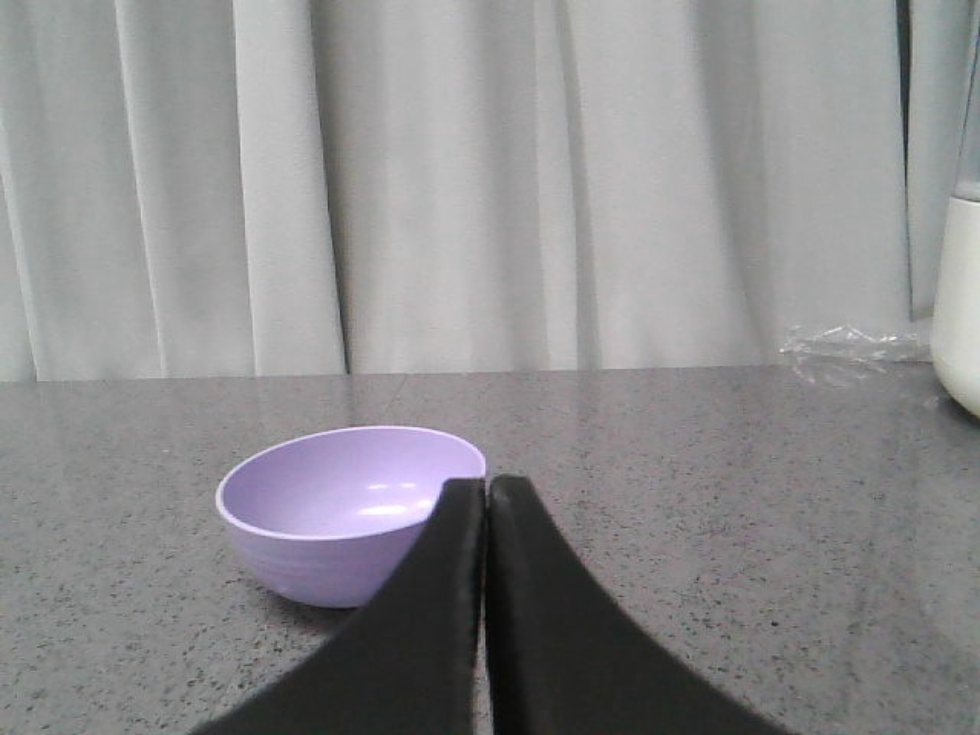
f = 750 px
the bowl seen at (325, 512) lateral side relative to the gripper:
Left.
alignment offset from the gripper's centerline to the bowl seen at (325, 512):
Left: 8.8 cm / down: 17.2 cm.
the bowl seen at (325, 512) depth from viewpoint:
42.8 cm.
